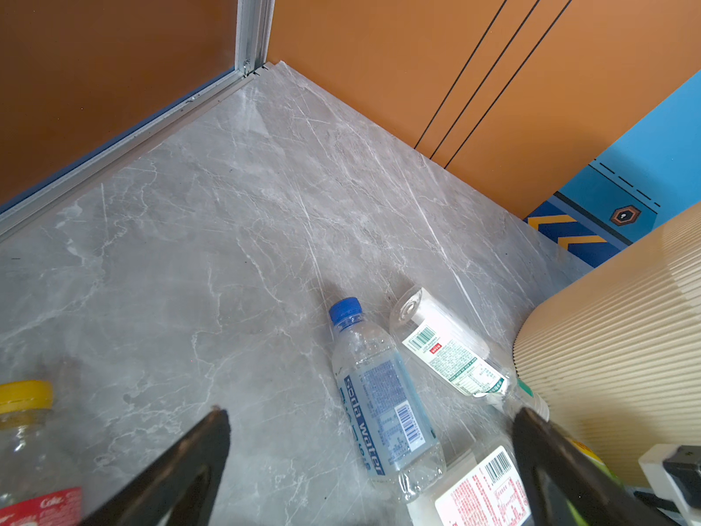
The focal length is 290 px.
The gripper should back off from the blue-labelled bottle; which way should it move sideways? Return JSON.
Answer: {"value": "left"}
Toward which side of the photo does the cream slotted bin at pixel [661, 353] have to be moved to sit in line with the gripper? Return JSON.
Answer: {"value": "left"}
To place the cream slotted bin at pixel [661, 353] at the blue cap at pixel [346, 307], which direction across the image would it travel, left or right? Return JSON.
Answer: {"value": "left"}
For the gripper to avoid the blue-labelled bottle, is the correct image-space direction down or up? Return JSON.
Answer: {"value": "up"}
